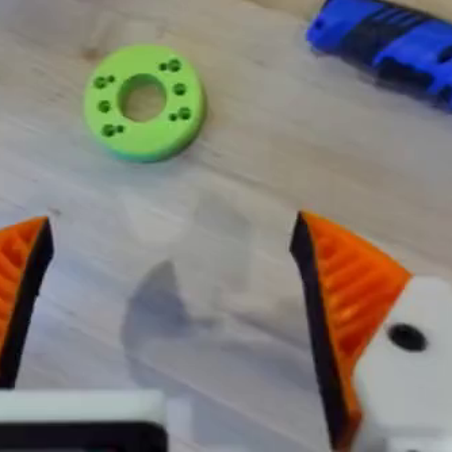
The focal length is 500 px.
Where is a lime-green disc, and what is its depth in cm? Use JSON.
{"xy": [145, 64], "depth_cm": 36.9}
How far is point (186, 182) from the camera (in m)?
0.370
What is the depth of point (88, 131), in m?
0.389
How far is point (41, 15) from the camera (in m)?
0.412
